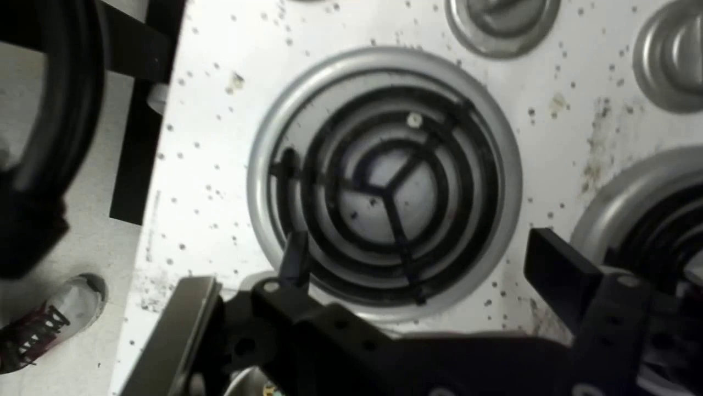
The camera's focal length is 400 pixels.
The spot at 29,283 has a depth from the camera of 79.1 cm.
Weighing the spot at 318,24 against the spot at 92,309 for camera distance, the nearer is the spot at 318,24.
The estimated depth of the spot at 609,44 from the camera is 19.9 cm.
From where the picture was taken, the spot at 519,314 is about 21.9 cm away.
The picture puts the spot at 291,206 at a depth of 20.0 cm.
